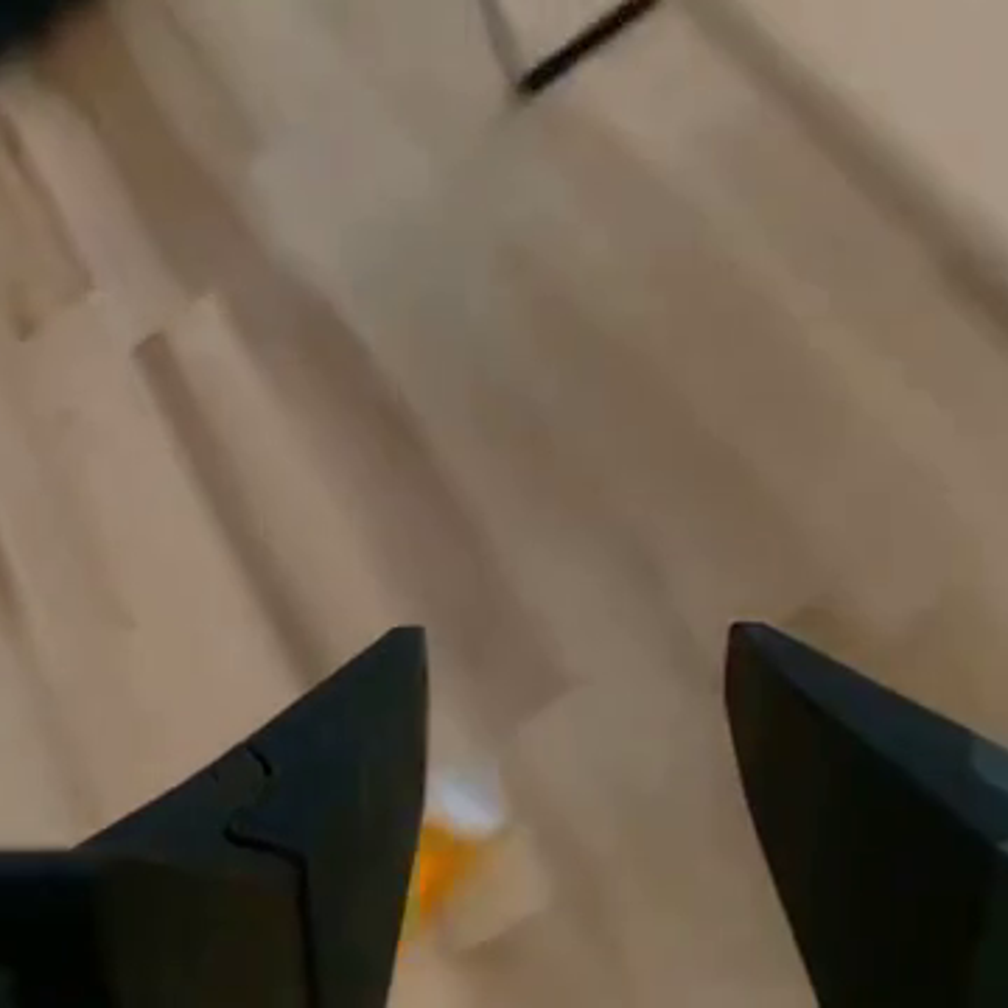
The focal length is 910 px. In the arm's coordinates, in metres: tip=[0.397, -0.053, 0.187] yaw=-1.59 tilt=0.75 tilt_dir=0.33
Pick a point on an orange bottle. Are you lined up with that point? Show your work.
Orange bottle: at (443, 838)
Spot straight below the gripper: (723, 756)
Gap right in the picture: about -0.092 m
Gap up in the picture: about -0.025 m
Picture right, in the arm's axes = (cos(yaw), sin(yaw)) = (cos(-1.59), sin(-1.59)) = (-0.019, -1.000)
Picture up, in the arm's axes = (-sin(yaw), cos(yaw)) = (1.000, -0.019)
Move = gap right * picture right + gap up * picture up = -0.092 * (-0.019, -1.000) + (-0.025) * (1.000, -0.019) = (-0.023, 0.092) m
New position = tip + move = (0.397, -0.053) + (-0.023, 0.092) = (0.374, 0.039) m
Distance to move = sqrt((-0.023)^2 + 0.092^2) = 0.095 m
Lined up (within 0.02 m)? 0.095 >= 0.02, so no
